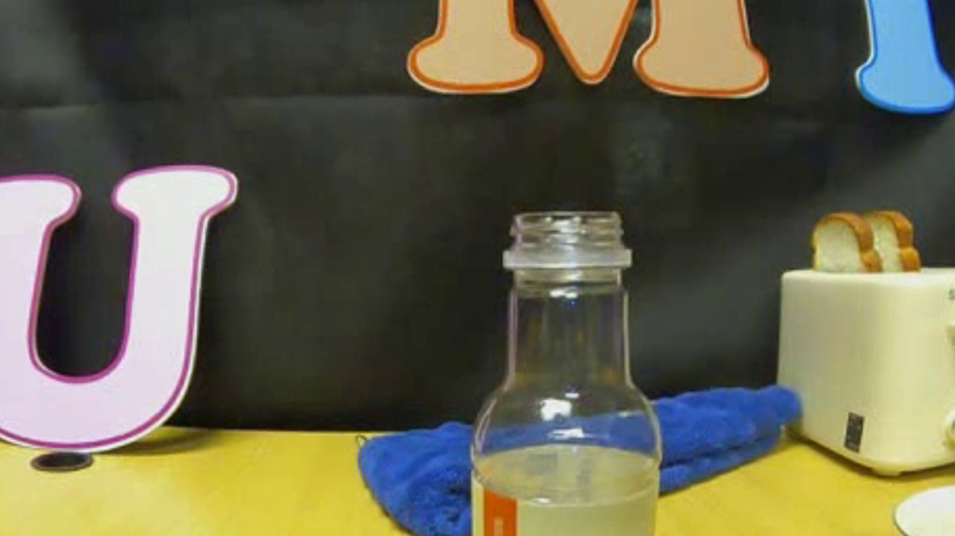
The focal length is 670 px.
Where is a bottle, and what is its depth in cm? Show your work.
Pixel: (566, 447)
Edge pixels: (471, 462), (658, 466)
Size in pixels = √((658 - 471)² + (466 - 462)²) = 187 px
Real size ≈ 5.3 cm
Depth = focal length × real size / size in pixels = 670 × 5.3 / 187 = 19.0 cm
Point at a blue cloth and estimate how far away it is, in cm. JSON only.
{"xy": [723, 426], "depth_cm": 45.0}
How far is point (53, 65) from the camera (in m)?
0.533
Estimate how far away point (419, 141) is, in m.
0.555
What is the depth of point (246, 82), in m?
0.545
